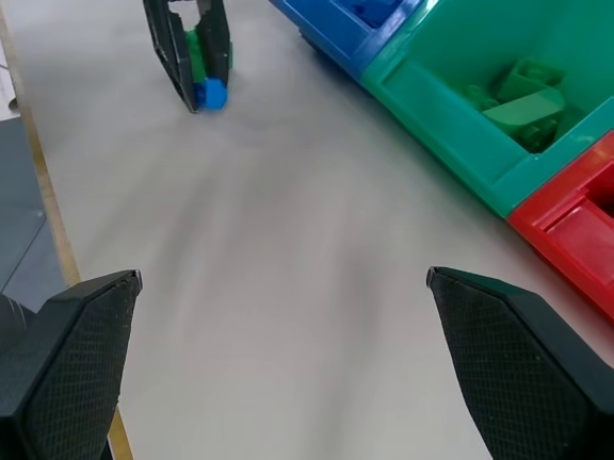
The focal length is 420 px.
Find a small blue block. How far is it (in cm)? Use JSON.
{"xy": [210, 93], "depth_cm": 25.3}
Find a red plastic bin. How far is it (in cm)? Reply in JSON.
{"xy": [565, 218], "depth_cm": 18.7}
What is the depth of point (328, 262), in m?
0.21
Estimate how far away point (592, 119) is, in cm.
18.0
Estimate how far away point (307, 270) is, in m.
0.20
